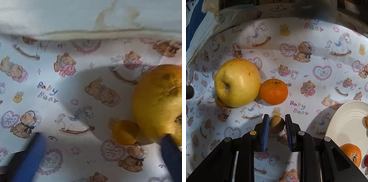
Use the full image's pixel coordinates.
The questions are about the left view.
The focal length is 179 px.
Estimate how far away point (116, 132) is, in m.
0.190
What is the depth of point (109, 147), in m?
0.196
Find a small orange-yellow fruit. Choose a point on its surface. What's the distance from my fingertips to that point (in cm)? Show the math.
Where the fingertips would meet: at (100, 133), depth: about 13.1 cm
Small orange-yellow fruit: at (125, 132), depth: about 18.6 cm
Ahead = object depth - fingertip depth = 18.6 - 13.1 = 5.5 cm
Right of the fingertips: about 2.7 cm
Down from the fingertips: about 1.3 cm
Total distance = sqrt(ahead^2 + right^2 + down^2) = sqrt(5.5^2 + 2.7^2 + 1.3^2) = 6.3 cm
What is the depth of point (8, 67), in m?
0.230
